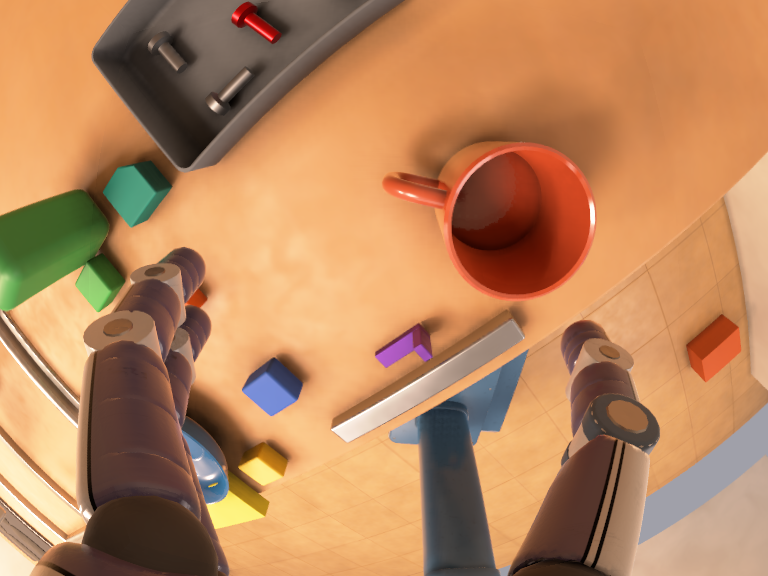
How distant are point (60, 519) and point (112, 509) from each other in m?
1.195

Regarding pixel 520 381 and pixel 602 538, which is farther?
pixel 520 381

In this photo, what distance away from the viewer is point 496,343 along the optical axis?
29.5cm

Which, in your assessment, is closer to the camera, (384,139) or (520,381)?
(384,139)

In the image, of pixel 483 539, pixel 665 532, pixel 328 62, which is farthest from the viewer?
pixel 665 532

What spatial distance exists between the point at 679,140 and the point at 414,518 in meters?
2.200

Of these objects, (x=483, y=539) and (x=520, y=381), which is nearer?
(x=483, y=539)

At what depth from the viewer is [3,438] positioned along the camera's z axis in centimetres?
45.1

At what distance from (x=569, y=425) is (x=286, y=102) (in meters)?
1.808

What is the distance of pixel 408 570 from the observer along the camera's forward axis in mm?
2205

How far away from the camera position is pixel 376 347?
32.1 cm

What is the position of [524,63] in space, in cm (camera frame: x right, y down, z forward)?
(10.1, -16.2, 22.4)

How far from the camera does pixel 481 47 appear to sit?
222 mm

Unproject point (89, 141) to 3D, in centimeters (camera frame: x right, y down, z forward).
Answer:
(-26.9, -13.4, 25.1)

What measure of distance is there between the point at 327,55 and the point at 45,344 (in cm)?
48.7

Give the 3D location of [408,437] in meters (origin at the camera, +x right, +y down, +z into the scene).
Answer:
(0.085, 0.518, 1.230)

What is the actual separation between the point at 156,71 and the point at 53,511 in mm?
1109

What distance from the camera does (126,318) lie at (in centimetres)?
7.1

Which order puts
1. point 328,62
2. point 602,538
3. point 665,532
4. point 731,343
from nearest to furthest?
point 602,538, point 328,62, point 731,343, point 665,532

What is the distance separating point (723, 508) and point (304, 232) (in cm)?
381.7

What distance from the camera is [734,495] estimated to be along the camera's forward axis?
5.993 ft

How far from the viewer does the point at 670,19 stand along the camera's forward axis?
0.191m

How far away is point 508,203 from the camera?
0.857 ft
